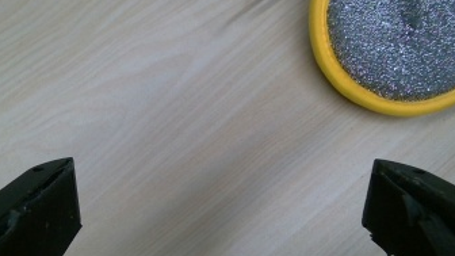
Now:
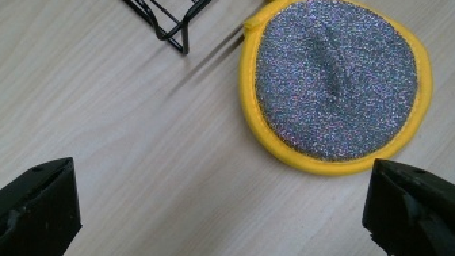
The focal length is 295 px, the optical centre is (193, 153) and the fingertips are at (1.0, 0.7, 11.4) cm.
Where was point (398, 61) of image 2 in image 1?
out of view
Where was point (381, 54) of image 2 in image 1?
out of view
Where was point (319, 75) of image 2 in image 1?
[397, 7]
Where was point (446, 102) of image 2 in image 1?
out of view
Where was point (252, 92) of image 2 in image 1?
[323, 19]
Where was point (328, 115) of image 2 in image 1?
[401, 47]
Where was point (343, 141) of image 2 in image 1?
[413, 76]
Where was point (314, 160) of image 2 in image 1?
[378, 96]
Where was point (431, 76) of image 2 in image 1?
out of view
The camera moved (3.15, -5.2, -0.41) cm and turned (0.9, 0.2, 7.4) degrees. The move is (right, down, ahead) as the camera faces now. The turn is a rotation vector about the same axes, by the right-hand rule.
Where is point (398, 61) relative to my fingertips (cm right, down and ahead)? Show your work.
Match in image 1: out of view, so can't triangulate
Estimated depth ≈ 18.4 cm
Right of the camera = (x − centre x) × depth / focal length = (398 − 193) × 18.4 / 295 = 12.8 cm
Down from the camera = (y − centre y) × depth / focal length = (61 − 153) × 18.4 / 295 = -5.7 cm
From the fingertips = (right, down, depth) − fingertips = (12.8, -5.7, 18.4) − (1.0, 0.7, 11.4) = (11.8, -6.4, 7.0) cm
Between the fingers? no
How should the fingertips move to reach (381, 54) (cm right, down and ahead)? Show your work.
Match in image 1: out of view, so can't triangulate
Estimated depth ≈ 18.5 cm
Right of the camera = (x − centre x) × depth / focal length = (381 − 193) × 18.5 / 295 = 11.8 cm
Down from the camera = (y − centre y) × depth / focal length = (54 − 153) × 18.5 / 295 = -6.2 cm
From the fingertips = (right, down, depth) − fingertips = (11.8, -6.2, 18.5) − (1.0, 0.7, 11.4) = (10.8, -6.9, 7.1) cm
Between the fingers? no
